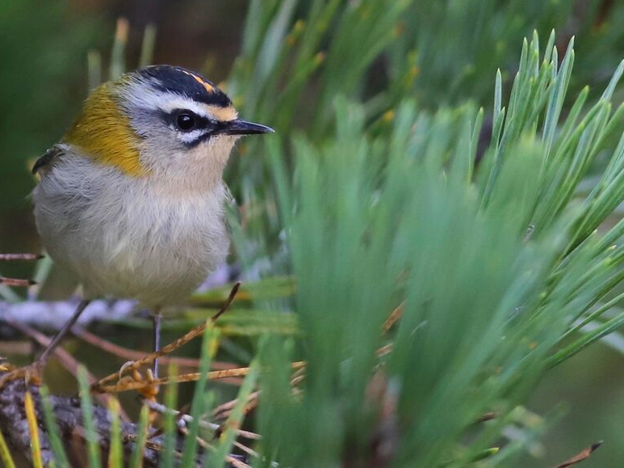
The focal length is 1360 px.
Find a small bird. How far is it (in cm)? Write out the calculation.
Pixel: (138, 191)
Endpoints: (39, 380), (190, 73)
Size in pixels = √((190 − 39)² + (380 − 73)²) = 342 px
Real size ≈ 6.8 cm
Depth = focal length × real size ÷ size in pixels = 1360 × 6.8 ÷ 342 = 27.0 cm
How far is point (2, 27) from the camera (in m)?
0.280
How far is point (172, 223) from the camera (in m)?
0.262
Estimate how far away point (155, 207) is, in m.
0.265
